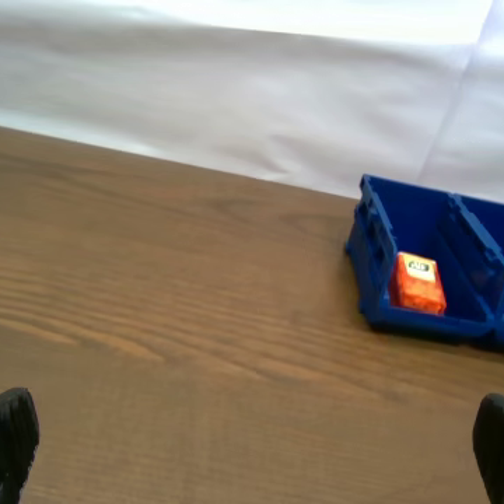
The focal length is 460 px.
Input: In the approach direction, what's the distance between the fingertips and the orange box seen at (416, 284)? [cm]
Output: 26.6 centimeters more.
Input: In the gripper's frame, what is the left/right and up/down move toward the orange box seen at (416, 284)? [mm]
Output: You'd move 126 millimeters to the right and 120 millimeters down.
